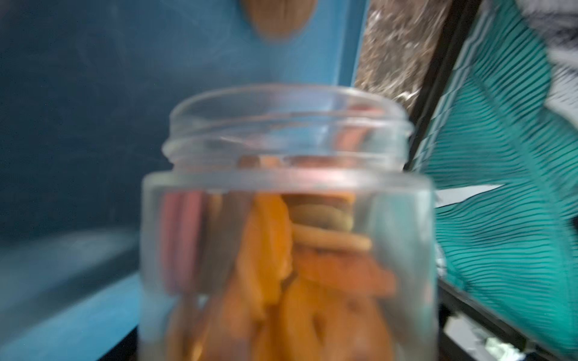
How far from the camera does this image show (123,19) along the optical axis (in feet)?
0.199

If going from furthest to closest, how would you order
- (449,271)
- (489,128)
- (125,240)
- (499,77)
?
(449,271), (489,128), (499,77), (125,240)

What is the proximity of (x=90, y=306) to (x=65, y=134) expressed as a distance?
7.4cm

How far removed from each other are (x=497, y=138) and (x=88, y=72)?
1.892 feet

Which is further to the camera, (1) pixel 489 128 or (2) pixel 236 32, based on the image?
(1) pixel 489 128

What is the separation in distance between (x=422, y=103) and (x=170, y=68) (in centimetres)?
33.2

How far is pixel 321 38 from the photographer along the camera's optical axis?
0.115 m

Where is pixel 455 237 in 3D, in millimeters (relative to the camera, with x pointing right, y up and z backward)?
(442, -152, -523)

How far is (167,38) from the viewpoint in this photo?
70 millimetres

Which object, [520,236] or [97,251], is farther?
[520,236]

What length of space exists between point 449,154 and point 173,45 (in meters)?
0.565

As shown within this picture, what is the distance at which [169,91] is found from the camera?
0.251ft

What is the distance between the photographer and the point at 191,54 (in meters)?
0.076

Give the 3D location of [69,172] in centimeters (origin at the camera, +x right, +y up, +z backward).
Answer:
(-7.0, 0.1, -6.6)

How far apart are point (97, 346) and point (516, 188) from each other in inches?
24.80

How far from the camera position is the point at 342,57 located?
0.130 metres

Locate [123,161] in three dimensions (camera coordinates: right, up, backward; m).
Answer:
(-0.060, 0.005, -0.075)

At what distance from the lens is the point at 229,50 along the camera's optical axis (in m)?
0.085

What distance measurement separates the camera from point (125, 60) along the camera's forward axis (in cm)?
6.5

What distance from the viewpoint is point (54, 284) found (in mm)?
76

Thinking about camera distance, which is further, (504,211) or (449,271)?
(449,271)

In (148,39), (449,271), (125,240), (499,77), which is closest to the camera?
(148,39)

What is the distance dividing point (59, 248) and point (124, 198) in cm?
2.5
